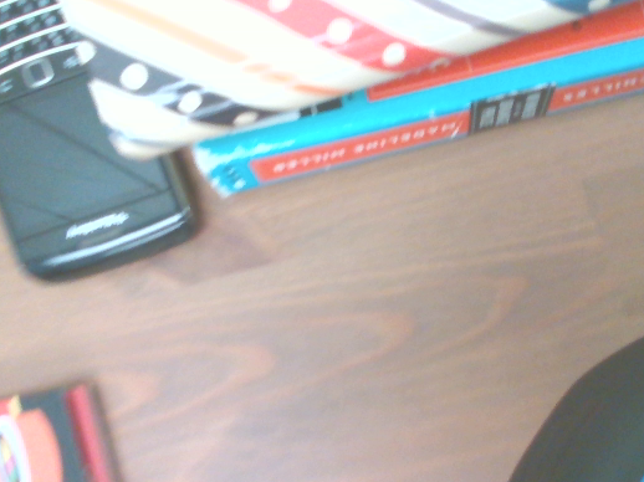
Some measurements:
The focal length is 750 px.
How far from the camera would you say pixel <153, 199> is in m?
About 0.231 m.
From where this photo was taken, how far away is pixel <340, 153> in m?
About 0.216 m.
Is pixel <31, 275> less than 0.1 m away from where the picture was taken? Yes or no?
No.
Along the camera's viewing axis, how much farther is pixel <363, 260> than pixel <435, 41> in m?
About 0.086 m.
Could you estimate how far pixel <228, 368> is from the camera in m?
About 0.253 m.
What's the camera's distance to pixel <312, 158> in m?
About 0.216 m.
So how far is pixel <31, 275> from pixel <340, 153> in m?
About 0.103 m.
